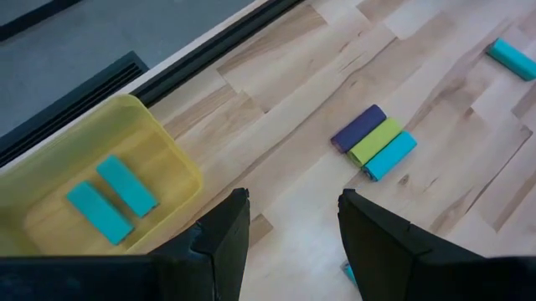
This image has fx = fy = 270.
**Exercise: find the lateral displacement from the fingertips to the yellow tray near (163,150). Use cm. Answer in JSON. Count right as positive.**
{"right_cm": -13.7}

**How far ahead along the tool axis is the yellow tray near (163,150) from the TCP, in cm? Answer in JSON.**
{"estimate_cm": 20.5}

